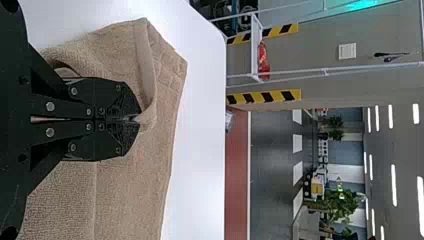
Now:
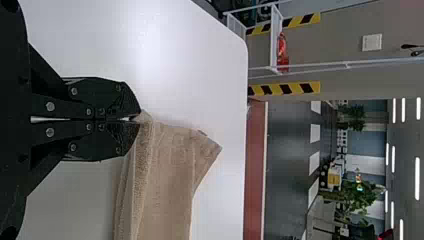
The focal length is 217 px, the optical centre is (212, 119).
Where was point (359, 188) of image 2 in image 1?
[341, 197]
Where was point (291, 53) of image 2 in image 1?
[271, 62]
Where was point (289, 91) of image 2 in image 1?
[271, 99]
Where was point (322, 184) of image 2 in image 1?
[306, 194]
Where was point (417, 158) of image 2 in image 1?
[392, 165]
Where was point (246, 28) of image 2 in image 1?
[227, 37]
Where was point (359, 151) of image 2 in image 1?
[339, 160]
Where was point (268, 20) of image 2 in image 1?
[248, 30]
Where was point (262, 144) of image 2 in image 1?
[246, 154]
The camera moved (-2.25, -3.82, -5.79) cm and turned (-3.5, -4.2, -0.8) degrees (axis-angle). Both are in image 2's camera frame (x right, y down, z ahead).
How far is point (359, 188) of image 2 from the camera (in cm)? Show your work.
Same point in image 1: (341, 197)
Lens distortion: small
Without the rotation = (341, 197) rotated by (3.5, 4.2, 0.8) degrees = (359, 188)
Disparity in x = 359 − 359 = 0 px, too small to triangulate
Depth ≈ 757.3 cm
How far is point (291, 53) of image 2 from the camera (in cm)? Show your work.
Same point in image 1: (271, 62)
Lens distortion: small
Without the rotation = (271, 62) rotated by (3.5, 4.2, 0.8) degrees = (291, 47)
Disparity in y = 47 − 53 = -6 px, too small to triangulate
Depth ≈ 202.6 cm
